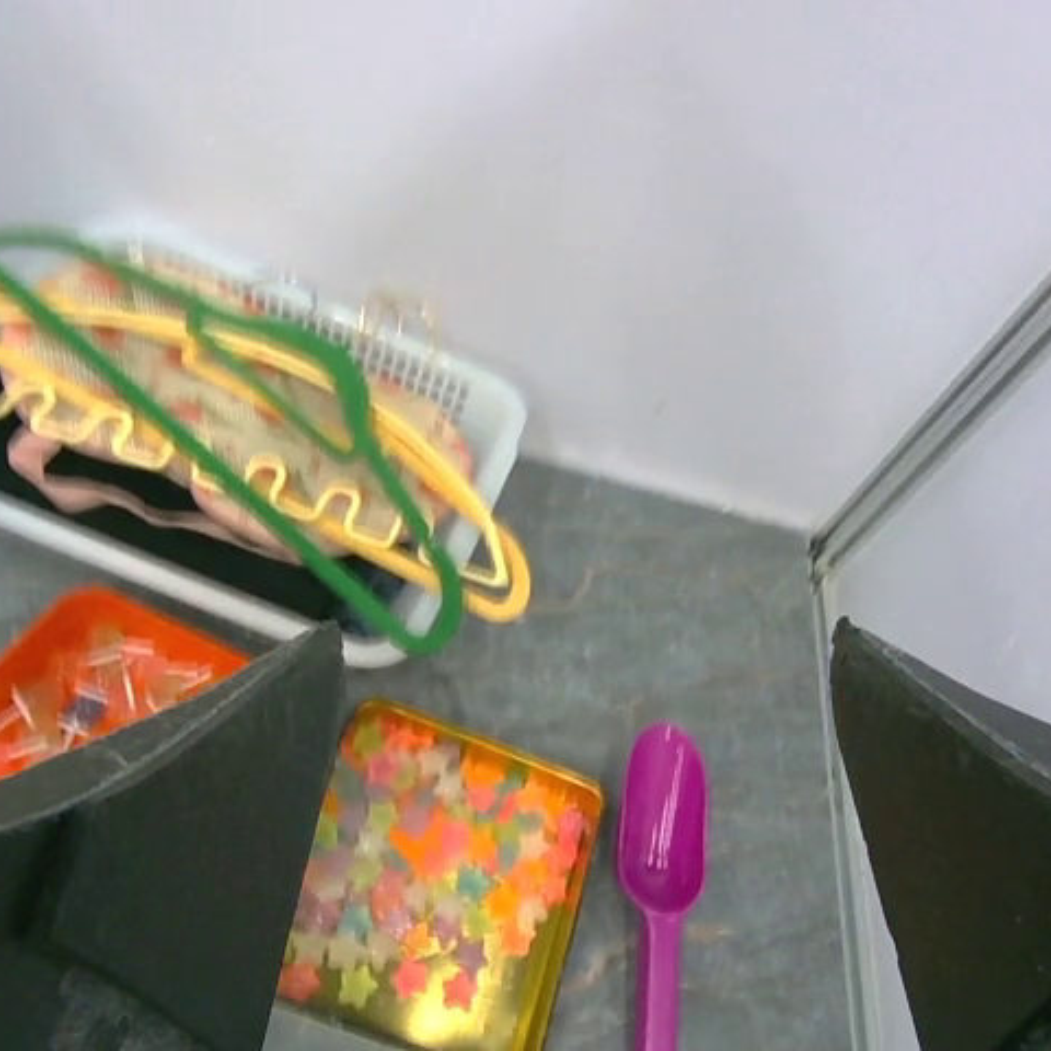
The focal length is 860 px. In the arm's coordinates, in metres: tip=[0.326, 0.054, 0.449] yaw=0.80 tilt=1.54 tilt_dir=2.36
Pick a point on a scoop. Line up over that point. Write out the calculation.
Scoop: at (660, 855)
Going straight down, the gripper lands at: (364, 1029)
Offset right in the image ≈ 0.165 m
Offset up in the image ≈ 0.097 m
Image right, in the arm's axes = (cos(yaw), sin(yaw)) = (cos(0.80), sin(0.80)) = (0.697, 0.717)
Image up, in the arm's axes = (-sin(yaw), cos(yaw)) = (-0.717, 0.697)
Move = offset right · image right + offset up · image up = 0.165 · (0.697, 0.717) + 0.097 · (-0.717, 0.697) = (0.045, 0.186) m
New position = tip + move = (0.326, 0.054) + (0.045, 0.186) = (0.371, 0.240) m
Length of the move = √(0.045² + 0.186²) = 0.191 m
Already lined up (within 0.02 m)? 0.191 ≥ 0.02, so no
